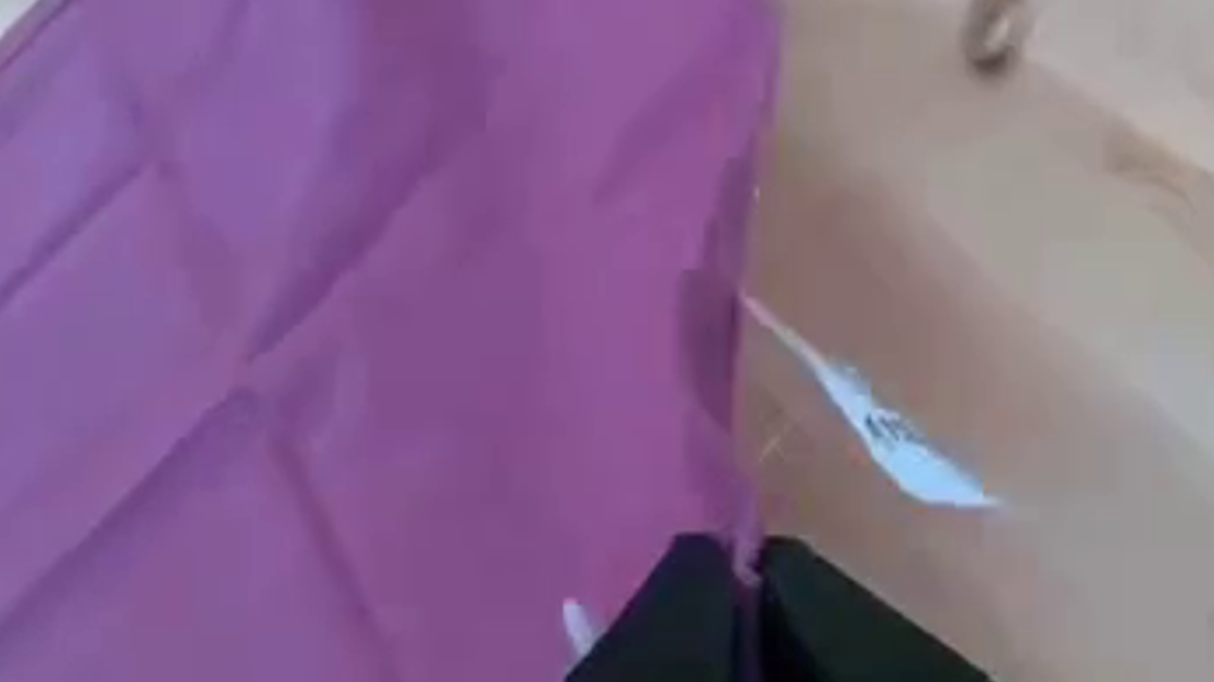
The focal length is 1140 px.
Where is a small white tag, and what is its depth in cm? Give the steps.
Pixel: (921, 470)
Edges: (753, 314), (962, 506)
Span in pixels = √((962 - 753)² + (506 - 314)²) = 284 px
Physical span ≈ 6.8 cm
Depth = focal length × physical span / span in pixels = 1140 × 6.8 / 284 = 27.3 cm
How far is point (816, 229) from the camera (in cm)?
27.8
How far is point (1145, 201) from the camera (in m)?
0.246
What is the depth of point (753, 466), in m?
0.270
